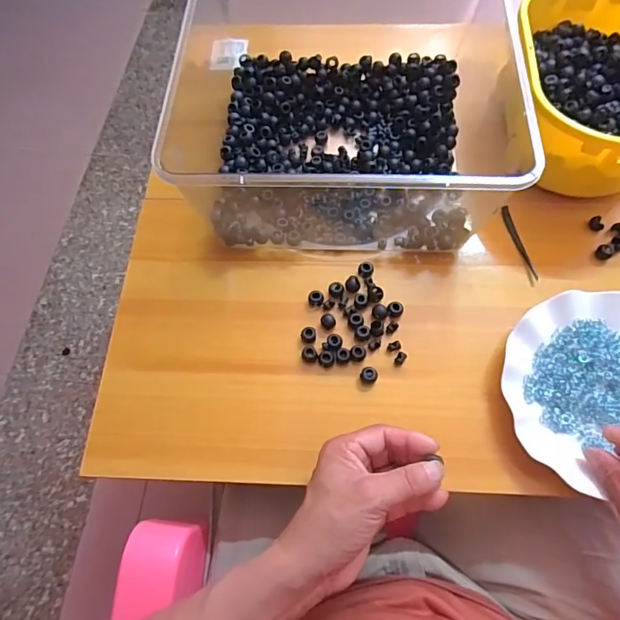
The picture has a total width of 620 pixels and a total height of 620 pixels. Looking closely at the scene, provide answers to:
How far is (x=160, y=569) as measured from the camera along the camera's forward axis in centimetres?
36.6

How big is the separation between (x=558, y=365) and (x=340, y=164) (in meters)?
0.304

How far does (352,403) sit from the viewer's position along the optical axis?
0.421 m

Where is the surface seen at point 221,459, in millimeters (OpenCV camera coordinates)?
(-80, 135, 411)

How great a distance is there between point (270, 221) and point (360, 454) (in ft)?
0.860

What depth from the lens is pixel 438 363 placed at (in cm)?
43.4

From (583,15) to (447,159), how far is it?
23.4 centimetres

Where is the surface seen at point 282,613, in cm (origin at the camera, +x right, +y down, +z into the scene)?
(-1.8, 20.5, 30.8)

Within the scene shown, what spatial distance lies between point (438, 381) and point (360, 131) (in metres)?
0.308

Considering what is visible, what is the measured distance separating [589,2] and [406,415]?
505 millimetres

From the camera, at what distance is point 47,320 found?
1016mm

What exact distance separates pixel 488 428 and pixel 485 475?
0.043 meters

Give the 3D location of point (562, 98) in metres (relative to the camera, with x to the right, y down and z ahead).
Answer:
(0.269, -0.225, 0.486)

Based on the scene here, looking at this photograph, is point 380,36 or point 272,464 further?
point 380,36

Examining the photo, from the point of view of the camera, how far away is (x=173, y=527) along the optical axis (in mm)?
394

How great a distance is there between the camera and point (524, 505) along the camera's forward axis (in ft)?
1.410

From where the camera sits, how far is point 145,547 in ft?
1.224

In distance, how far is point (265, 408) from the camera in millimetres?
419

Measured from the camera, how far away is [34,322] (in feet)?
3.358

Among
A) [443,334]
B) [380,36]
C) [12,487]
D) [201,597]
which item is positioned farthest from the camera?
[12,487]

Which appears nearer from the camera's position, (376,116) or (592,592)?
(592,592)

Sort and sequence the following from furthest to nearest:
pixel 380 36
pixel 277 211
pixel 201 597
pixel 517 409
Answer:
pixel 380 36 → pixel 277 211 → pixel 517 409 → pixel 201 597

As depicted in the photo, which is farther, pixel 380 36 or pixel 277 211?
pixel 380 36
